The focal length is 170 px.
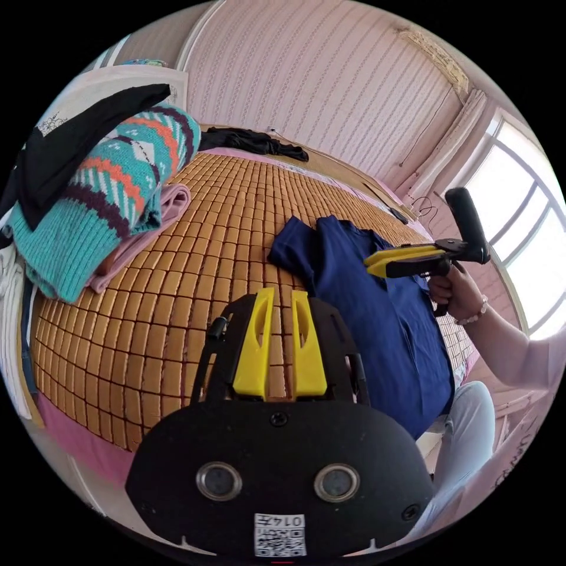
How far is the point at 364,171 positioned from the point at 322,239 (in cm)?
190.8

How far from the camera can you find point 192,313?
0.635ft

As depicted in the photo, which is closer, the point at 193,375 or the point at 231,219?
the point at 193,375

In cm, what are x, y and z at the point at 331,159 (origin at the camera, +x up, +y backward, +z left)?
(115.5, -118.0, -41.6)

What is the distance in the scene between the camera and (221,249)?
0.887 feet

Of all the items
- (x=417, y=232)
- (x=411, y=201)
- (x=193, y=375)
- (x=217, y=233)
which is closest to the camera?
(x=193, y=375)

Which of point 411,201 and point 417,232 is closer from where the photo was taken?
point 417,232

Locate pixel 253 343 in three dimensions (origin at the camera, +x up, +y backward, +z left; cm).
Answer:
(-2.7, -7.9, 1.6)

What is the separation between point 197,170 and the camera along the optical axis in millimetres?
405

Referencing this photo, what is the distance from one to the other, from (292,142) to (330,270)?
1549 millimetres

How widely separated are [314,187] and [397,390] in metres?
0.707

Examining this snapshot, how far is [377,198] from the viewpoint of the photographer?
0.932 metres

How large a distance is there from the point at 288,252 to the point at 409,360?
33.7cm

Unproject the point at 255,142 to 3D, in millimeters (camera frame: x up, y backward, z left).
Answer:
(742, -641, 147)

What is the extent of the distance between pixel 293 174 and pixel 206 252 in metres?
0.579

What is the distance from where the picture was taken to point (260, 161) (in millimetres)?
573

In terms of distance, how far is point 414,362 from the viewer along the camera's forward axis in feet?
0.891

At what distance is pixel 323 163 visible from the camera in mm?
966

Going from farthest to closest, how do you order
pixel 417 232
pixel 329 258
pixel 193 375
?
pixel 417 232 > pixel 329 258 > pixel 193 375

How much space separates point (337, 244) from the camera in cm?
38.7

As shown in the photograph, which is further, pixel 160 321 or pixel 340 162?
pixel 340 162

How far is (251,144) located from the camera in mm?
612

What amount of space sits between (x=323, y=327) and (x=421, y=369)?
1.227ft
